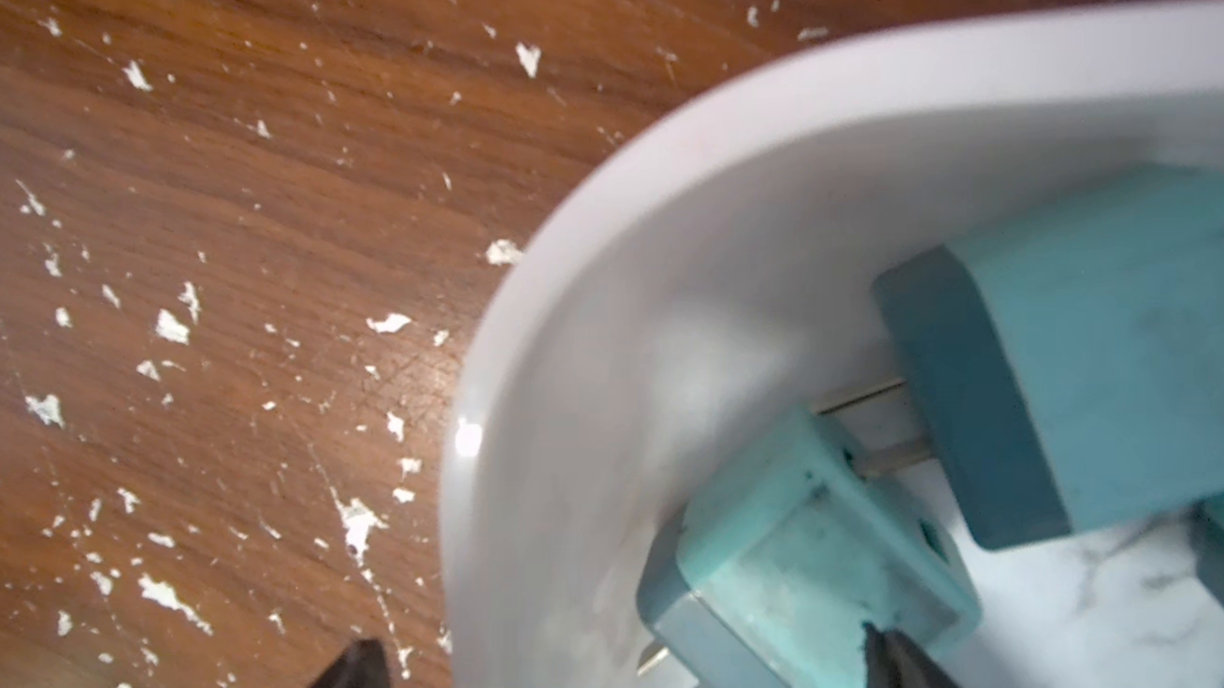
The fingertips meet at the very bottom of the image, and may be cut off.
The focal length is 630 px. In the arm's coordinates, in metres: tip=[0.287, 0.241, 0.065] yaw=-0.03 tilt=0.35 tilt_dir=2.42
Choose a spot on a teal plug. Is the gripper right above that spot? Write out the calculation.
Teal plug: pixel (799, 580)
Going straight down, the gripper lands at: (626, 586)
Offset right in the image: about 0.030 m
Offset up in the image: about 0.009 m
Image right, in the arm's axes = (cos(yaw), sin(yaw)) = (cos(-0.03), sin(-0.03)) = (1.000, -0.030)
Image up, in the arm's axes = (-sin(yaw), cos(yaw)) = (0.030, 1.000)
Move = offset right * image right + offset up * image up = 0.030 * (1.000, -0.030) + 0.009 * (0.030, 1.000) = (0.030, 0.008) m
Target = tip + move = (0.287, 0.241) + (0.030, 0.008) = (0.317, 0.249) m
Distance to move = sqrt(0.030^2 + 0.008^2) = 0.031 m
Lined up (within 0.02 m)? 0.031 >= 0.02, so no
